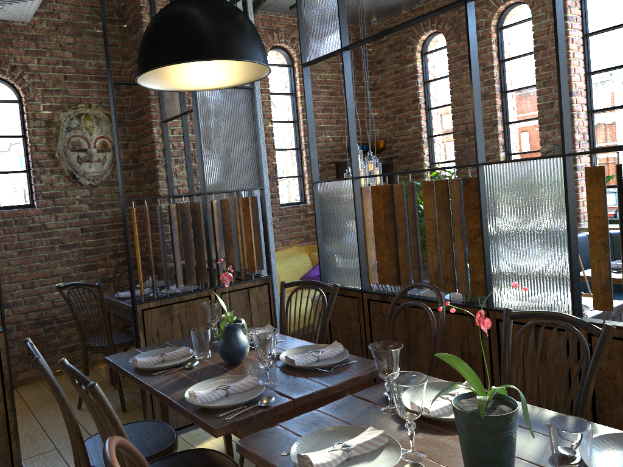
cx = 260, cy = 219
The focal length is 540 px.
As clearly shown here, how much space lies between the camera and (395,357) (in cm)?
151

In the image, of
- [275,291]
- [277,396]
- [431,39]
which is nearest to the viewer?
[277,396]

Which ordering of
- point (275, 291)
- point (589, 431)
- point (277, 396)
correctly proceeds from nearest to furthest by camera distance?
point (589, 431), point (277, 396), point (275, 291)

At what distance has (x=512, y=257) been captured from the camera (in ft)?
6.97

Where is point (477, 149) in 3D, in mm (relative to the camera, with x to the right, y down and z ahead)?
(876, -283, 2170)

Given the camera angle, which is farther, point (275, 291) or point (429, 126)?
point (429, 126)

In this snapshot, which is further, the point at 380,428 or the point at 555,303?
the point at 555,303

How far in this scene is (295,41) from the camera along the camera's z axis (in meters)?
5.94

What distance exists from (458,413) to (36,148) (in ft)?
13.5

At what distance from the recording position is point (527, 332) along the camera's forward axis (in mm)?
2084

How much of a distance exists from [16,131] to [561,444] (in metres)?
4.45

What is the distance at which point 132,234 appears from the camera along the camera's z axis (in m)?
4.89

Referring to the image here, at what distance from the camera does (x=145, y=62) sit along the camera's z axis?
6.36ft

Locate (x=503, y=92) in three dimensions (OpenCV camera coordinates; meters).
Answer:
(2.41, -1.27, 5.33)

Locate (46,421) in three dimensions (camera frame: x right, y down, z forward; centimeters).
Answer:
(-144, 136, 361)

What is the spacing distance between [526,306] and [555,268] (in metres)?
0.20

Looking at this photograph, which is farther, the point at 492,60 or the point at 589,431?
the point at 492,60

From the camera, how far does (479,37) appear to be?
5370 millimetres

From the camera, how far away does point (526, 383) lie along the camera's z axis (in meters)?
1.76

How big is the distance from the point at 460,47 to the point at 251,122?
316 cm

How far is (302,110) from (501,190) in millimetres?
4050

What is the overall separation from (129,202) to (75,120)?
2.80 feet

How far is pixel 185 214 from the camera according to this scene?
325cm
